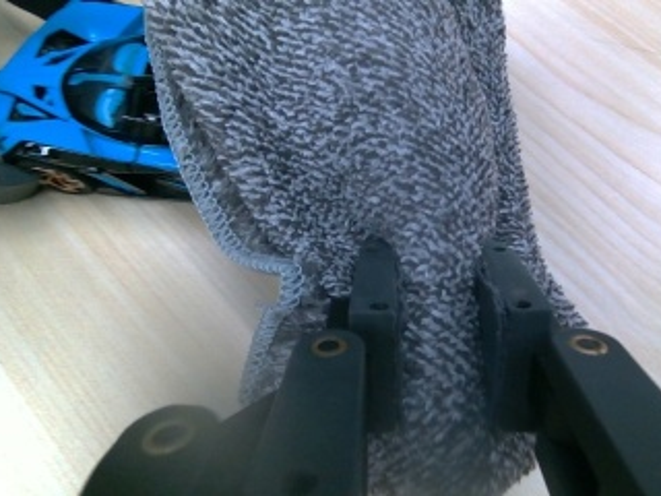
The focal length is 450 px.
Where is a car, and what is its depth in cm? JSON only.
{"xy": [81, 94], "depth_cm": 14.5}
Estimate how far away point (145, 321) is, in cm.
14.6
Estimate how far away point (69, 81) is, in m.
0.15
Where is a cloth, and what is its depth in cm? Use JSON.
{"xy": [339, 114], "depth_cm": 9.6}
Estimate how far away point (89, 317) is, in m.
0.15
